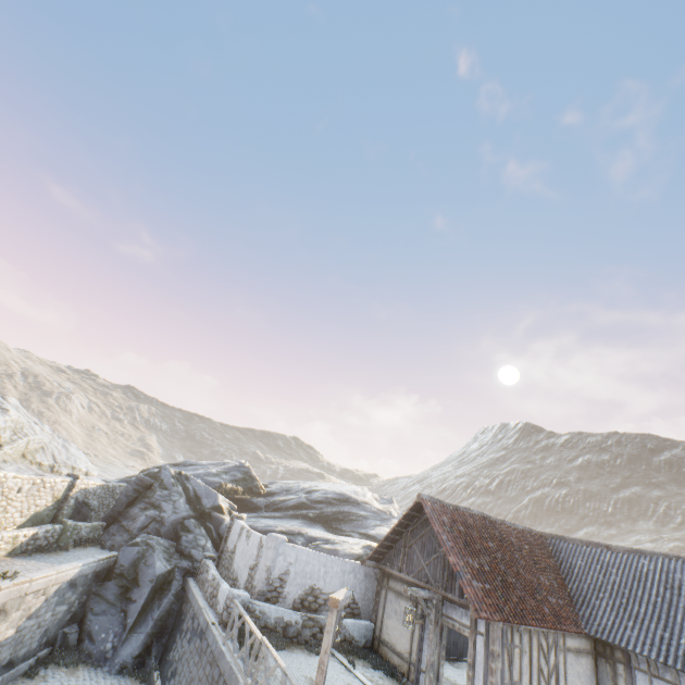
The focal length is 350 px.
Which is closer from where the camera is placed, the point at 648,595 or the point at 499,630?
the point at 499,630

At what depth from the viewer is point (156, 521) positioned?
63.7 ft

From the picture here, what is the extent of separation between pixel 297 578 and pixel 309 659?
2.62 m

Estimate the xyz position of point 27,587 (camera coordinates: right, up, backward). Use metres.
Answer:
(-11.00, -8.66, -12.04)

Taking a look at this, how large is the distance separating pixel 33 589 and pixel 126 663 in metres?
5.50

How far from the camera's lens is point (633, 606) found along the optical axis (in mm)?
11947

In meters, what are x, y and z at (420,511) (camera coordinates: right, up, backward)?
(3.14, -6.95, -14.02)

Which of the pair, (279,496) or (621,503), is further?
(621,503)

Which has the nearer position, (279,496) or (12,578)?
(12,578)

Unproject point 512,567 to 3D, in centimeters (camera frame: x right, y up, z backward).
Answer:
(633, -846, -1290)

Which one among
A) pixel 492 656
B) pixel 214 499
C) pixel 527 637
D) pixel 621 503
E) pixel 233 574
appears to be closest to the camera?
pixel 492 656

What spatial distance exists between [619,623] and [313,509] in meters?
20.9

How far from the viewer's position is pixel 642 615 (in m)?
11.5

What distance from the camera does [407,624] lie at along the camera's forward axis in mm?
11013

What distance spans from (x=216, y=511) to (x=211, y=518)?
0.88m

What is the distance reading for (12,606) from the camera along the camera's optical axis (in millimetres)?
11646

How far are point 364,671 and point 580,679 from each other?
7.10 meters

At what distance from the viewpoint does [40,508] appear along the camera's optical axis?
53.9ft

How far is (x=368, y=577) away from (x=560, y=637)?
279 inches

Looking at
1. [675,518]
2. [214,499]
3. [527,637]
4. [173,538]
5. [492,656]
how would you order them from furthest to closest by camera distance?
[675,518] → [214,499] → [173,538] → [527,637] → [492,656]

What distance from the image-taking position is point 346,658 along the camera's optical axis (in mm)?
12789

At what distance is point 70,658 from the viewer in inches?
554

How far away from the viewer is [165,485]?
71.3 feet
